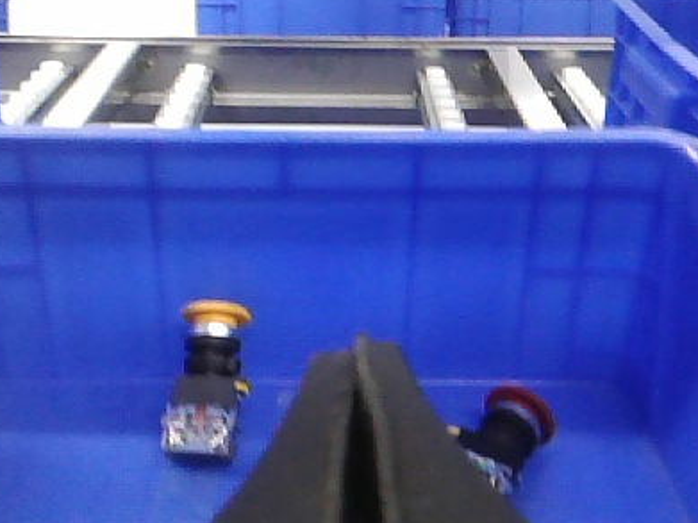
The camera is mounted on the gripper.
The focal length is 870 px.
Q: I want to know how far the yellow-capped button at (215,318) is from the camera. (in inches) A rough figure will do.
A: Looks like 18 inches.
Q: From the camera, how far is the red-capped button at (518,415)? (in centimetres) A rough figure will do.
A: Estimated at 43 centimetres.
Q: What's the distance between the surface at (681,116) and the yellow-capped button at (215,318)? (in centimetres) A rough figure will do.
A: ~30 centimetres
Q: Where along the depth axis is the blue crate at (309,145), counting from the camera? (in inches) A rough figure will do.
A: That's 17 inches.
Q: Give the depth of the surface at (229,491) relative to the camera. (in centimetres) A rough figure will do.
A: Around 43 centimetres.
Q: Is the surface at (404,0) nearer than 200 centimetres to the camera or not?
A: yes
